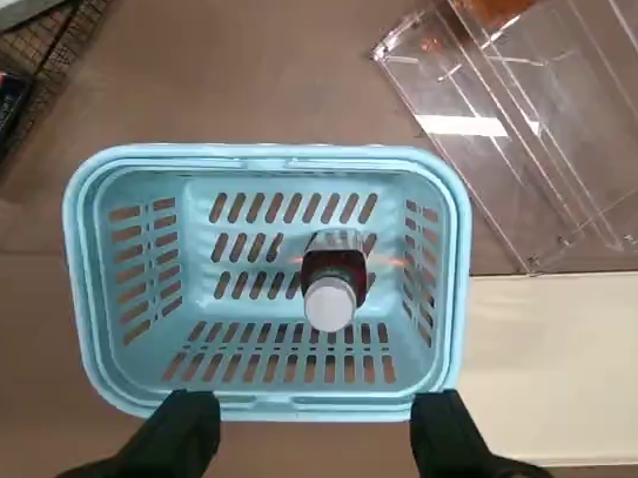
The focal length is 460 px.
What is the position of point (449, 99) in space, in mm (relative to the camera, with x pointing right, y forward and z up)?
(146, 505, 156)

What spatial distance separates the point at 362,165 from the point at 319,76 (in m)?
0.204

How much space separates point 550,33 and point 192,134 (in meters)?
0.411

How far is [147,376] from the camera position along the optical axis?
0.421m

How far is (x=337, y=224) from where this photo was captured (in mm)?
538

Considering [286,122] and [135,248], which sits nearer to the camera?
[135,248]

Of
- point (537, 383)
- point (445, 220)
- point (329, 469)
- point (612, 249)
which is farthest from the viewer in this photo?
point (329, 469)

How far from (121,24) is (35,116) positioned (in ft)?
0.474

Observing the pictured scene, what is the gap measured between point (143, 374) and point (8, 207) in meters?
0.298

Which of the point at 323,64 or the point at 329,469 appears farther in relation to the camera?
the point at 329,469

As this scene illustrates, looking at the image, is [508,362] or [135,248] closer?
[135,248]

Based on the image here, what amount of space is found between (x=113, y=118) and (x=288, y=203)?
0.220 metres

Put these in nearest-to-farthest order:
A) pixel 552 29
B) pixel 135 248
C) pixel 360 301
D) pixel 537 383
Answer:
1. pixel 360 301
2. pixel 135 248
3. pixel 552 29
4. pixel 537 383

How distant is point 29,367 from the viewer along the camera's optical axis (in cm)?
59.8

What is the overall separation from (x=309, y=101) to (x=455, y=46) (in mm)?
170

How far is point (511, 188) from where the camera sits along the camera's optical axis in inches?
20.39

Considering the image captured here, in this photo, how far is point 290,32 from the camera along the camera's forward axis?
1.654 ft

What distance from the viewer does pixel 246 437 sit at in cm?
59.9

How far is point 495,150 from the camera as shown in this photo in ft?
1.678

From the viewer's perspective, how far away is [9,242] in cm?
56.8

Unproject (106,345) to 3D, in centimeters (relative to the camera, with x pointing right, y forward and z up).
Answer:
(-18.3, 39.7, -9.2)

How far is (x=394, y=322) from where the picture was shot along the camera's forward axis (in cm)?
52.0

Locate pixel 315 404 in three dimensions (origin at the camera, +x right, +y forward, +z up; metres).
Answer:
(-0.003, 0.392, -0.145)
